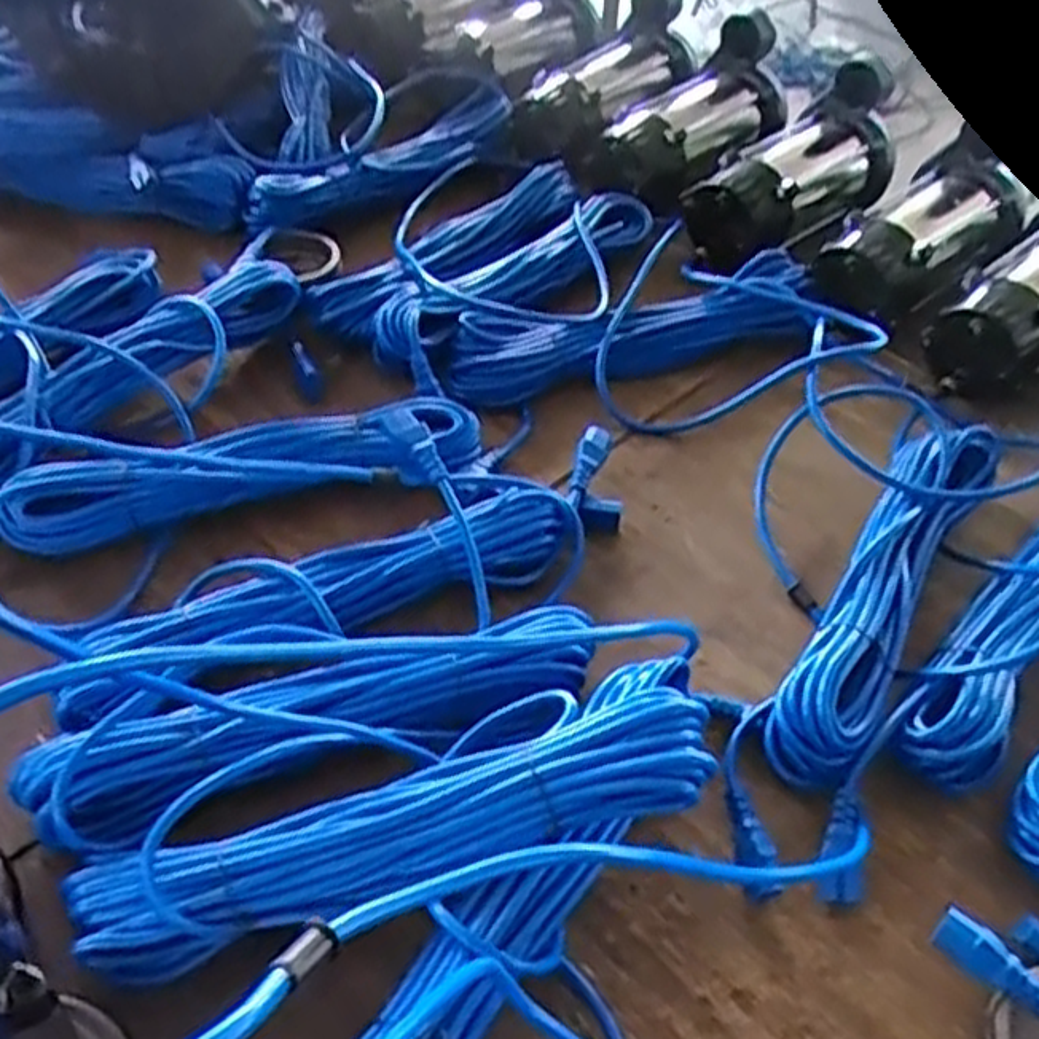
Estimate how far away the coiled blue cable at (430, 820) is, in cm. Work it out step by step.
Endpoints: (73, 939), (706, 742)
Actual size ~ 35.6 cm
Size in pixels = sqrt((706 - 73)**2 + (939 - 742)**2) = 663 px
Focal length ~ 1040 px
Depth = focal length * actual size / size in pixels = 1040 * 35.6 / 663 = 55.8 cm
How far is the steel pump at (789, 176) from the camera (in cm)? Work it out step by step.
Endpoints: (694, 250), (892, 86)
Actual size ~ 26.5 cm
Size in pixels = sqrt((892 - 694)**2 + (250 - 86)**2) = 257 px
Depth = focal length * actual size / size in pixels = 1040 * 26.5 / 257 = 107.2 cm
